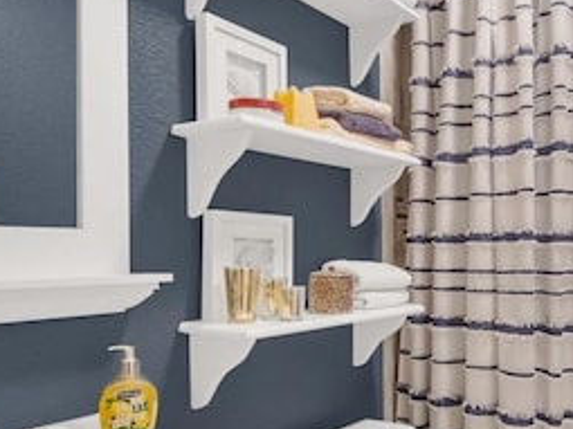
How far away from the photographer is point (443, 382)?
1733 mm

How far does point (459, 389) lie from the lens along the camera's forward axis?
68.9 inches

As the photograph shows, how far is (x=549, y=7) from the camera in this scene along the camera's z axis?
1627mm

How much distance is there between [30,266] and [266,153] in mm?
594

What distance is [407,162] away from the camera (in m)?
1.61

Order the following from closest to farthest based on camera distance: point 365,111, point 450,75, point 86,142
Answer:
point 86,142
point 365,111
point 450,75

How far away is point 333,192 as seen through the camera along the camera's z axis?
1.70 m

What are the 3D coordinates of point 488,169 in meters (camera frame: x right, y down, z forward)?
(0.58, -0.13, 1.68)

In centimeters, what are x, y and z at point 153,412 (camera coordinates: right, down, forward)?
(-22, 35, 114)

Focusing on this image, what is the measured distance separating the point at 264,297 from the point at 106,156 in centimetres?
42

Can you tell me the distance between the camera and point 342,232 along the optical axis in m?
1.73

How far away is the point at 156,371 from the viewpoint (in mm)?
1298

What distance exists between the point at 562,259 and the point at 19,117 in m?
1.24

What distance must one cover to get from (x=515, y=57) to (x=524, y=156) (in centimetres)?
29

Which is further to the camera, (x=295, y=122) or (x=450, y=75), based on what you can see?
(x=450, y=75)

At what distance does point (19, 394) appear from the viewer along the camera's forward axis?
112 centimetres

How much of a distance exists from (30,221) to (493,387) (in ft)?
3.96

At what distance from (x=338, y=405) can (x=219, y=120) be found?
87 centimetres

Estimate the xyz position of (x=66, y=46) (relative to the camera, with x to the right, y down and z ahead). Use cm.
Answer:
(-35, -28, 121)

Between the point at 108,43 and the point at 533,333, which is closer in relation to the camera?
the point at 108,43

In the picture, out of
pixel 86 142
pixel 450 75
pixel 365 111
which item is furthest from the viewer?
pixel 450 75

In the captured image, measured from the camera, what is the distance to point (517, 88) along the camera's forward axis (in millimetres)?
1642

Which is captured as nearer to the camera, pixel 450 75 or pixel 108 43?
pixel 108 43
